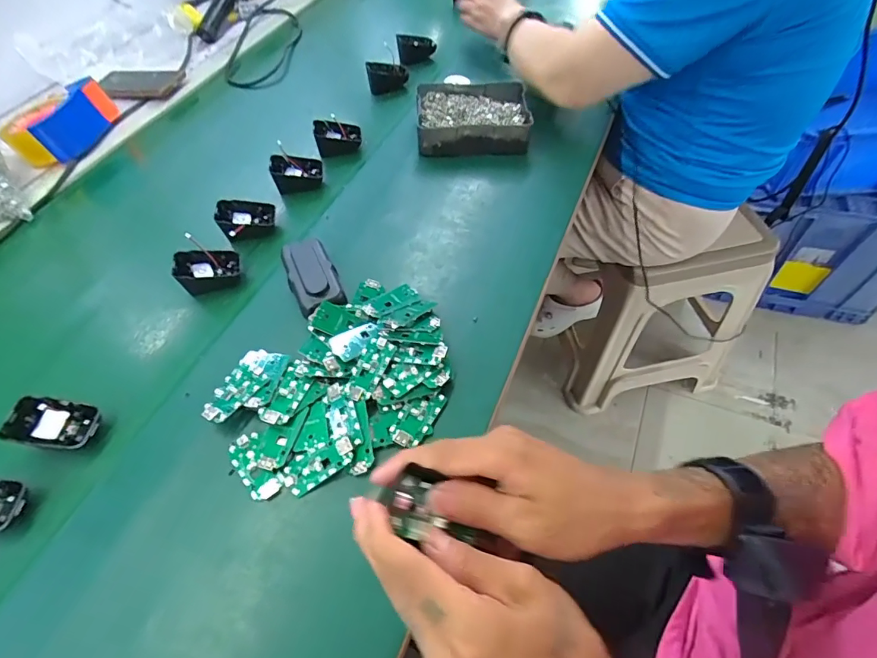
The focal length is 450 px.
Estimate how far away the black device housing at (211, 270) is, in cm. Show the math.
Endpoints: (171, 273), (242, 273)
Physical size: about 8.2 cm
Apparent size = 242 - 171 = 71 px
Distance = focal length * physical size / apparent size = 450 * 8.2 / 71 = 52.0 cm
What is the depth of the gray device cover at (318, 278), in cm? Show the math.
Endpoints: (285, 245), (312, 313)
Physical size: about 8.3 cm
Apparent size = sqrt((312 - 285)^2 + (313 - 245)^2) = 73 px
Distance = focal length * physical size / apparent size = 450 * 8.3 / 73 = 51.2 cm
